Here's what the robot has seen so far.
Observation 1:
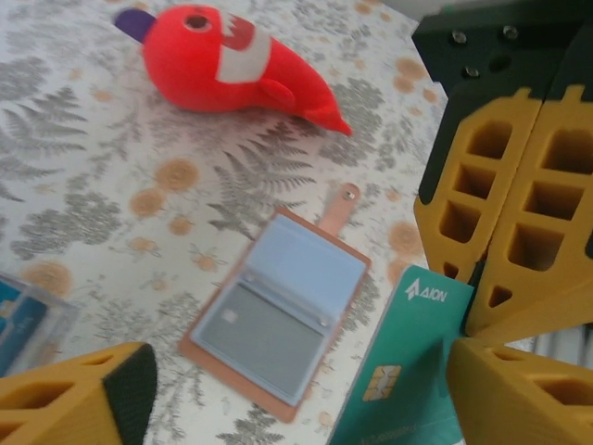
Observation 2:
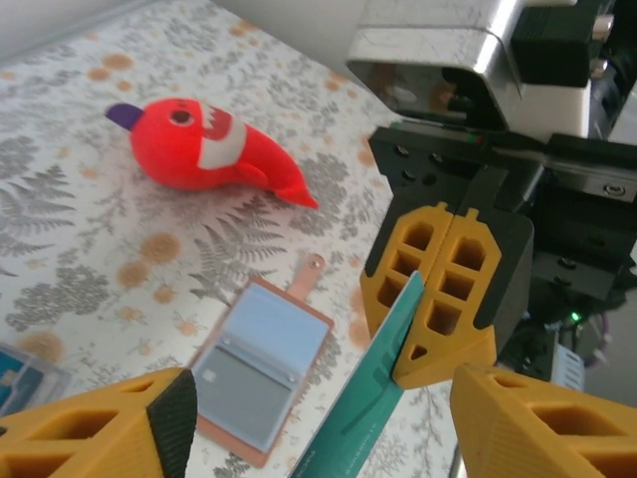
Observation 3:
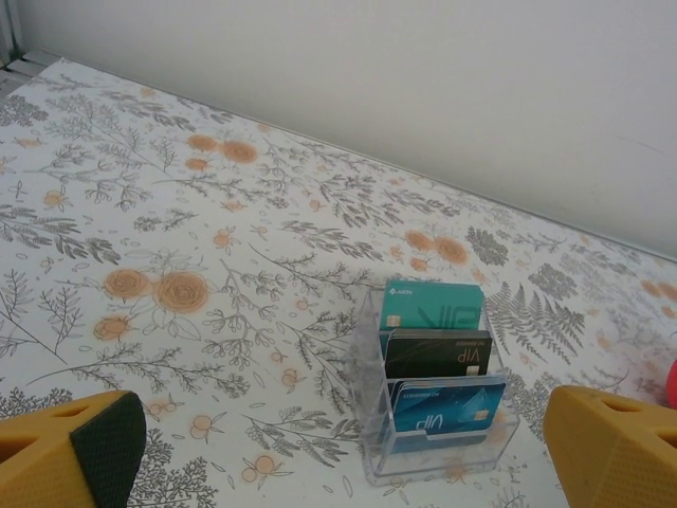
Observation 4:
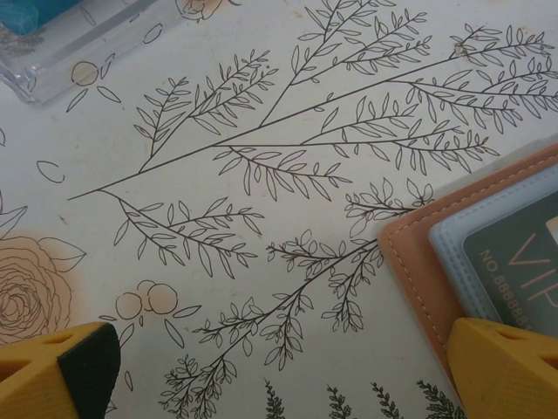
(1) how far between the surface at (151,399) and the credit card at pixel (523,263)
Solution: Roughly 11.0 cm.
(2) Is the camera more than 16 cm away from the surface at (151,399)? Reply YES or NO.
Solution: NO.
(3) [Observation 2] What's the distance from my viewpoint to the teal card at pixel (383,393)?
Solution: Roughly 13.8 cm.
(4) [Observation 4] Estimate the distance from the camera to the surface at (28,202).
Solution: Roughly 10.8 cm.
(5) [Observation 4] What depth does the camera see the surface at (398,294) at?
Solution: Roughly 10.0 cm.
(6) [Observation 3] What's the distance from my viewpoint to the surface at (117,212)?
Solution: Roughly 35.8 cm.
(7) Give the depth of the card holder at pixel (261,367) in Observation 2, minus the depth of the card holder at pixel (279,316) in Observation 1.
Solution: 7.4 cm.
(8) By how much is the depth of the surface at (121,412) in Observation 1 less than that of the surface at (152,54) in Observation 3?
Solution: 45.3 cm.
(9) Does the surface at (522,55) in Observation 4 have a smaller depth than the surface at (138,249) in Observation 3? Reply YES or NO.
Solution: YES.
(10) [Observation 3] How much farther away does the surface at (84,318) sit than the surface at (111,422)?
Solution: Roughly 20.5 cm.
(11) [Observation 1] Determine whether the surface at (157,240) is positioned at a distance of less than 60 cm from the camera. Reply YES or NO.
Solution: YES.
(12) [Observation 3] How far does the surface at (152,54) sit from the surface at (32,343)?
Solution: Roughly 41.4 cm.
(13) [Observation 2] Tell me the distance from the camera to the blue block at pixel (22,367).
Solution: Roughly 30.2 cm.
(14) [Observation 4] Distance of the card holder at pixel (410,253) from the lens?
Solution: Roughly 9.7 cm.
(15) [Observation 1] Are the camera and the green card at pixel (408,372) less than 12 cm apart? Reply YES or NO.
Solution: YES.
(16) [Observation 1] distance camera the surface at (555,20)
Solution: Roughly 9.4 cm.
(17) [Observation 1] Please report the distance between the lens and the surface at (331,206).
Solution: Roughly 37.4 cm.
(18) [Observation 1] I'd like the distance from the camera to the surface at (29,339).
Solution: Roughly 26.0 cm.
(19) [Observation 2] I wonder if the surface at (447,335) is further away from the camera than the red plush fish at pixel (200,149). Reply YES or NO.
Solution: NO.
